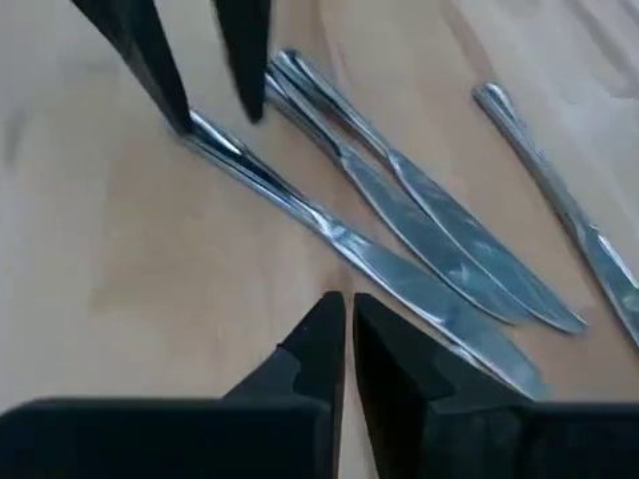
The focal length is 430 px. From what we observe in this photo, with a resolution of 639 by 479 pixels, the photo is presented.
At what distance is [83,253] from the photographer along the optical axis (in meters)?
0.18

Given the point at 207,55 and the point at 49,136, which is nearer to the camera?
the point at 49,136

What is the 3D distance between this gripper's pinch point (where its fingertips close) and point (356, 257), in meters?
0.09

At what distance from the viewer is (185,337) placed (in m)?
0.17

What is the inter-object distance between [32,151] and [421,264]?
0.19 meters

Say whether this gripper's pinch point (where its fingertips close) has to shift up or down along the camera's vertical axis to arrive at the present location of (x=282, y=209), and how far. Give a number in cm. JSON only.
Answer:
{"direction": "up", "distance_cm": 3.2}

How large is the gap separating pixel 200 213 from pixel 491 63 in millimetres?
218

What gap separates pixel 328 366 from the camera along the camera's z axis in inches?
2.65

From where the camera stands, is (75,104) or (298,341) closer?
(298,341)

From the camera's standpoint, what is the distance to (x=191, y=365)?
0.536ft

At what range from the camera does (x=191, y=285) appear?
0.590 feet

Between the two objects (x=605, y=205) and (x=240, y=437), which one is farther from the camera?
(x=605, y=205)

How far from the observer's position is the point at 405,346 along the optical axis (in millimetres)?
75

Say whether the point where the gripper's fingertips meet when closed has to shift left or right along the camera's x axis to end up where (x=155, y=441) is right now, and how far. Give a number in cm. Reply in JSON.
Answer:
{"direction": "left", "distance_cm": 2.1}

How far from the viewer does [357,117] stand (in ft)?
0.79

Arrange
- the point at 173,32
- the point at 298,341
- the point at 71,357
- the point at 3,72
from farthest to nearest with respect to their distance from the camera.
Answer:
the point at 173,32, the point at 3,72, the point at 71,357, the point at 298,341

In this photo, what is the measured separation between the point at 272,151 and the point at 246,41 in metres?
0.07

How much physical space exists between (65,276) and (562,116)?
0.934 ft

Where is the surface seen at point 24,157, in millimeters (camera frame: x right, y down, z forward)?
(-141, -39, 202)

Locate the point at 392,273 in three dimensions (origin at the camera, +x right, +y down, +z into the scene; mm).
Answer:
(32, 15, 194)

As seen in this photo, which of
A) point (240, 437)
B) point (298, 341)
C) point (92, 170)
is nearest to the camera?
point (240, 437)

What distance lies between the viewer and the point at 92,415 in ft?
0.11

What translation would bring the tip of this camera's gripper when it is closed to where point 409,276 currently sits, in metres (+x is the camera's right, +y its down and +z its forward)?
(0.032, -0.001, 0.084)

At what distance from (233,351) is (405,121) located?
15.9 centimetres

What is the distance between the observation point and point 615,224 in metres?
0.23

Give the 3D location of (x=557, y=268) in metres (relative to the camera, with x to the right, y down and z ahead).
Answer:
(0.113, 0.014, 0.208)
